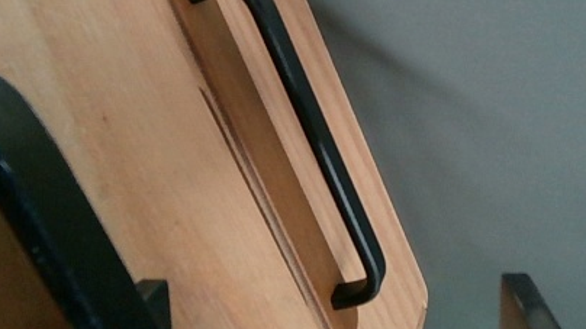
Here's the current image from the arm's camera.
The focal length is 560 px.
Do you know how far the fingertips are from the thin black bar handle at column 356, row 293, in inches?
about 4.9 inches

